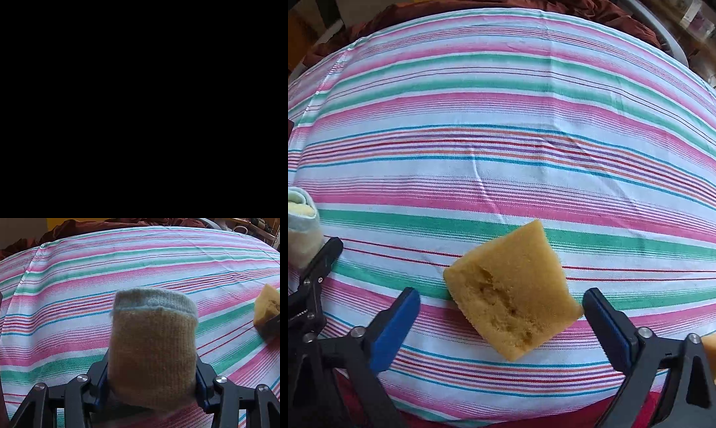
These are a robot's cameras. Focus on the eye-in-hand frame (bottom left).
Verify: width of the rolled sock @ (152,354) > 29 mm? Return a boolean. true
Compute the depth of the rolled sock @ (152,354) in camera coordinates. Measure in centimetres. 8.0 cm
